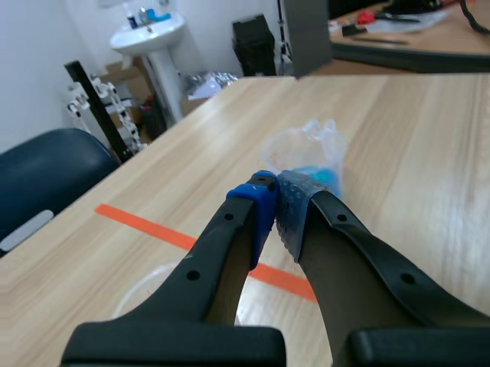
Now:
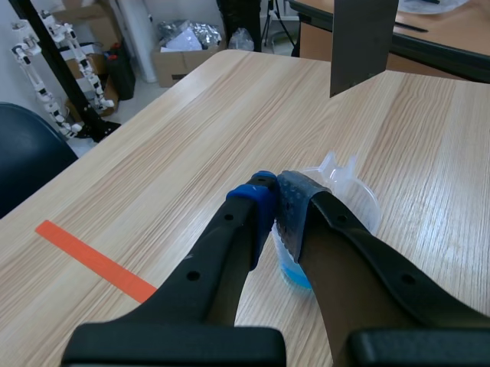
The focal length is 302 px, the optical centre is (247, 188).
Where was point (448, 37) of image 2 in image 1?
[426, 45]
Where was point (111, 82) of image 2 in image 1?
[145, 129]
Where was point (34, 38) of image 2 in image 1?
[84, 96]
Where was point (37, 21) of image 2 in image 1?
[87, 83]
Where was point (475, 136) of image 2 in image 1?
[446, 112]
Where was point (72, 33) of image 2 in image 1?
[114, 90]
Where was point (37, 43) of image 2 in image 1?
[87, 100]
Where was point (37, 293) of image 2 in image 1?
[98, 247]
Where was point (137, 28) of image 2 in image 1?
[167, 82]
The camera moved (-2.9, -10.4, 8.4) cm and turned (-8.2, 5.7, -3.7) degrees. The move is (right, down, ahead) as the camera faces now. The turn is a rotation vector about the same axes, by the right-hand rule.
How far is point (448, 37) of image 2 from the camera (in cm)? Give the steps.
In image 1: (426, 45)
Lens distortion: small
Without the rotation = (426, 45) rotated by (8.2, -5.7, 3.7) degrees = (410, 10)
Shift in x = 410 - 448 = -38 px
Pixels from centre = 410 - 247 = 163 px
Depth = (focal length * move right - pixels from centre * move ahead) / shift = (302 * (-2.9) - 163 * 8.4) / (-38) = (-875.8 - 1369.2) / (-38) = -2245 / (-38) = 59.1 cm
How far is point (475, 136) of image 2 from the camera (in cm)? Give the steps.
In image 1: (446, 112)
Lens distortion: small
Without the rotation = (446, 112) rotated by (8.2, -5.7, 3.7) degrees = (418, 82)
Shift in x = 418 - 475 = -57 px
Pixels from centre = 418 - 247 = 171 px
Depth = (focal length * move right - pixels from centre * move ahead) / shift = (302 * (-2.9) - 171 * 8.4) / (-57) = (-875.8 - 1436.4) / (-57) = -2312.2 / (-57) = 40.6 cm
